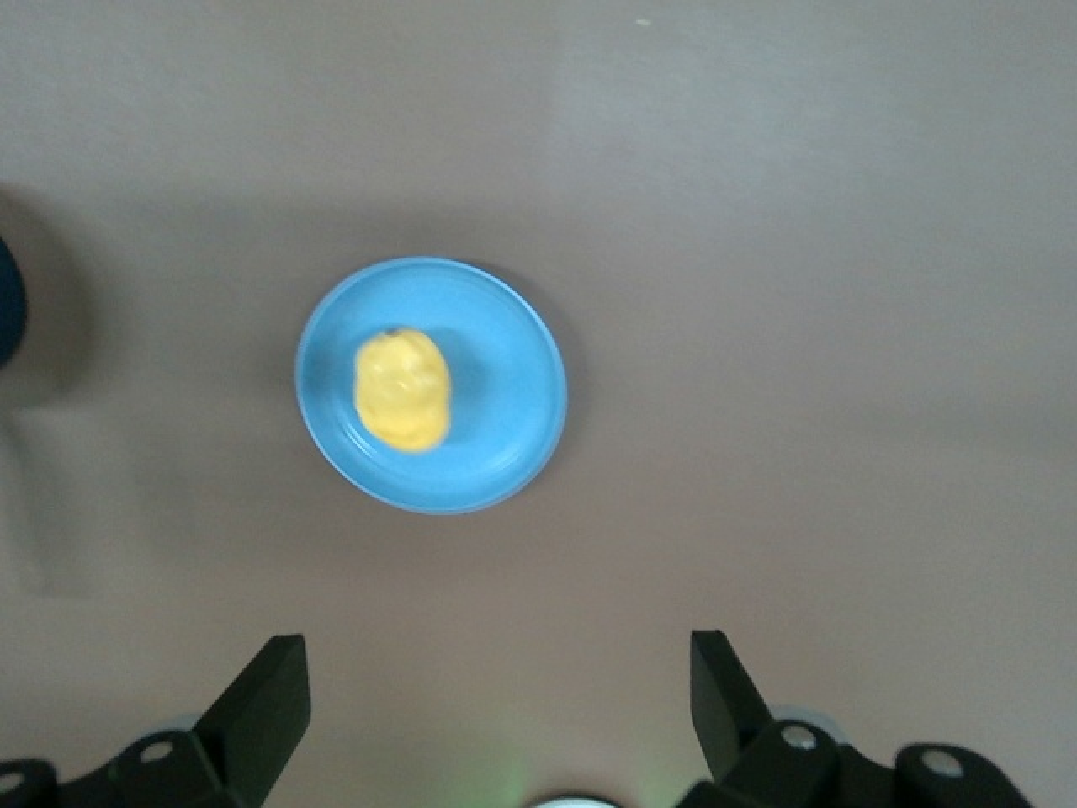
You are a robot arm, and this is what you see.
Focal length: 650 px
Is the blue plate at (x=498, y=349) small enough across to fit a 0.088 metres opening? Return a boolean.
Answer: False
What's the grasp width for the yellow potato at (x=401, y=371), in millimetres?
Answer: Around 65 millimetres.
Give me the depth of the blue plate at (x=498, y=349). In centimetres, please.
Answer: Around 47.9 centimetres.
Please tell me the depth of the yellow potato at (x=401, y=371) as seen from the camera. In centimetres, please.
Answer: Around 44.0 centimetres.
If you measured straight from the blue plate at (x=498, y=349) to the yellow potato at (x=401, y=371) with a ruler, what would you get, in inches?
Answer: Around 3.0 inches.
